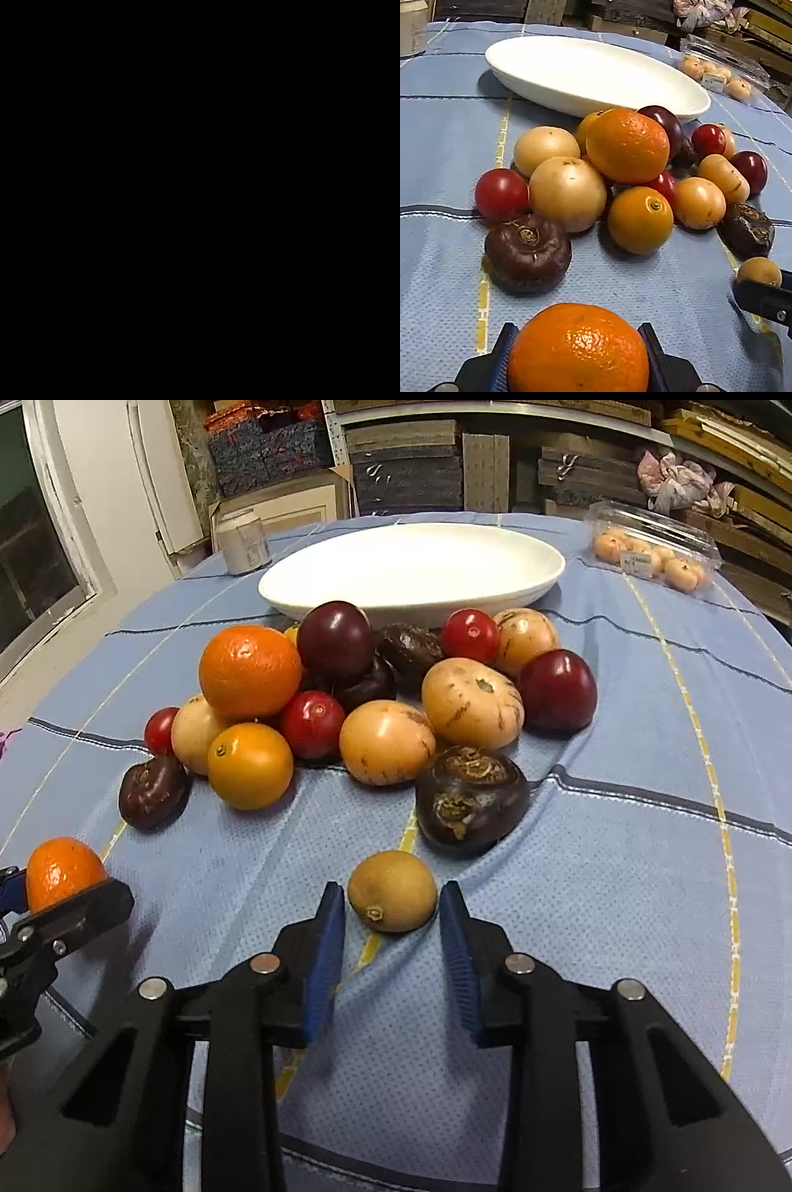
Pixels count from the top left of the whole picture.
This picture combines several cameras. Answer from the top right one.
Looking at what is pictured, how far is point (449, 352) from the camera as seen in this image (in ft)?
0.38

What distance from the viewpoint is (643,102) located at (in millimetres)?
360

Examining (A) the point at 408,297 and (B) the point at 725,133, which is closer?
(A) the point at 408,297

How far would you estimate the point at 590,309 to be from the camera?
0.316 feet

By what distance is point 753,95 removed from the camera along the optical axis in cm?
55.1

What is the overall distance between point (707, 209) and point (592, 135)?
0.09 m

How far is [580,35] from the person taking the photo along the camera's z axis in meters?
0.60

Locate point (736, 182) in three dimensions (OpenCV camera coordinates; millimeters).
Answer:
(104, -13, 224)

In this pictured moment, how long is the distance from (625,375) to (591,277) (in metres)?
0.09

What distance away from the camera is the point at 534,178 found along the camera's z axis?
0.579 feet

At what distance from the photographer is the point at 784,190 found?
0.31 m

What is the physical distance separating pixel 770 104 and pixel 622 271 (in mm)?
602

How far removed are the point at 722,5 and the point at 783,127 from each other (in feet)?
3.56

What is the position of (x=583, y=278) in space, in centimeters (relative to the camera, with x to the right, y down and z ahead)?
(-0.7, 4.3, 16.4)

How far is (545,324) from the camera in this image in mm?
89

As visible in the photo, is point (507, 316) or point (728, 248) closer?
point (507, 316)

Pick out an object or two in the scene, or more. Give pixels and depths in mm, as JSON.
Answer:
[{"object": "orange", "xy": [579, 369], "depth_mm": 78}]

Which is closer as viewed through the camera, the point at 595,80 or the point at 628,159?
the point at 628,159
